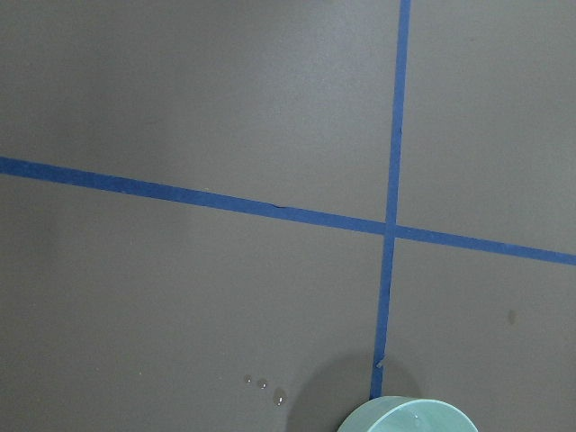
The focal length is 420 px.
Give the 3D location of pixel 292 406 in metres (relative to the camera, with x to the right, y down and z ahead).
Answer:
(0.003, 0.135, 0.299)

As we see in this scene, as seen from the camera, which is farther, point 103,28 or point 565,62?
point 565,62

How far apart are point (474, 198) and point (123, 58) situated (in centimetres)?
30.0

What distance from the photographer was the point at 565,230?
40.0 centimetres

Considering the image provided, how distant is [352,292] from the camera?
1.054 feet

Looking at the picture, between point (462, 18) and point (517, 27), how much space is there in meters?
0.07

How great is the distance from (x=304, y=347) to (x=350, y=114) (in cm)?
18.2

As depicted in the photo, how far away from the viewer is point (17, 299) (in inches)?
9.79

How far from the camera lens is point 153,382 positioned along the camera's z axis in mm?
270

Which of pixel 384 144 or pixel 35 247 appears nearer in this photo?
pixel 35 247

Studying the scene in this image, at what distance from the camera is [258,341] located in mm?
295

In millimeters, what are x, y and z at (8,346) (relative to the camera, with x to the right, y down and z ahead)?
(-165, 76, 246)

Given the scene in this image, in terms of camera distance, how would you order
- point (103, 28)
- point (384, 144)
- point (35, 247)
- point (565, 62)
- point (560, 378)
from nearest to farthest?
point (35, 247) → point (103, 28) → point (384, 144) → point (560, 378) → point (565, 62)

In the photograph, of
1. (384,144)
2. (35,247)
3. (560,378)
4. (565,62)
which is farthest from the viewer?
(565,62)

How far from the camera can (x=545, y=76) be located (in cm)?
40.5

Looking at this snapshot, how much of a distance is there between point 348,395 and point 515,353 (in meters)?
0.17

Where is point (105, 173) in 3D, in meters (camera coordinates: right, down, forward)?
(-0.117, -0.029, 0.269)

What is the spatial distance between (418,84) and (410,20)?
5.5 centimetres

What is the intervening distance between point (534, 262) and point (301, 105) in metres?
0.26

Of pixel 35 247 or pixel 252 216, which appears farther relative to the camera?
pixel 252 216

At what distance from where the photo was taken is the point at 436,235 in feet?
1.15

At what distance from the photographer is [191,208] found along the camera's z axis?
28.6 cm

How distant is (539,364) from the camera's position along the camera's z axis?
14.90 inches
